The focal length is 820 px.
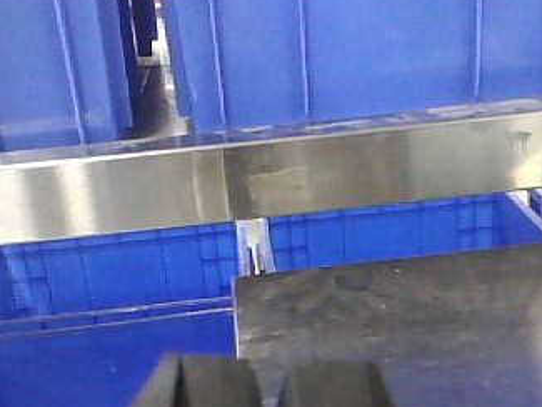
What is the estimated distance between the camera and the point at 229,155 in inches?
23.76

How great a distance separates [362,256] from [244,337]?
893 mm

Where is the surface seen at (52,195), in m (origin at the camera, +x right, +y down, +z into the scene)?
(-0.162, -0.005, 0.605)

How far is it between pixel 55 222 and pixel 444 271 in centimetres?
29.2

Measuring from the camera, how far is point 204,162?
0.604m

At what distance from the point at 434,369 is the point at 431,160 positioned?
0.585ft

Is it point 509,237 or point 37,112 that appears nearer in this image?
point 37,112

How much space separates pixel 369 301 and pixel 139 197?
186 mm

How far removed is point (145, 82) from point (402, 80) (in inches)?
11.66

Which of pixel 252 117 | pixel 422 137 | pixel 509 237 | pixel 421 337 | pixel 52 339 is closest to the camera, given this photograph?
pixel 421 337

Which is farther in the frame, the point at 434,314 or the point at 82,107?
the point at 82,107

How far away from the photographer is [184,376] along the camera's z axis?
0.109 m

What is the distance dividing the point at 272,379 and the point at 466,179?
227mm

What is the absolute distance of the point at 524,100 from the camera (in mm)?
651

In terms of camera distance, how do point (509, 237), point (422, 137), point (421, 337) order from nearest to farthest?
1. point (421, 337)
2. point (422, 137)
3. point (509, 237)

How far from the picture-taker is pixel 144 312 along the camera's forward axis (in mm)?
1144

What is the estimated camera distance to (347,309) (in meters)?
0.568

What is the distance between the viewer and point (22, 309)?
1.467 m

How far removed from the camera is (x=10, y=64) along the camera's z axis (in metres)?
0.619

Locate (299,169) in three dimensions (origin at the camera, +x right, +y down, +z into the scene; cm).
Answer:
(2.1, -2.5, 61.0)

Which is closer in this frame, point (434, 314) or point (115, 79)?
point (434, 314)

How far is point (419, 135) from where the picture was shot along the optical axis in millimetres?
605

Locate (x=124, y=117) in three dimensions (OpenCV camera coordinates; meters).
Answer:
(-0.117, -0.068, 0.656)
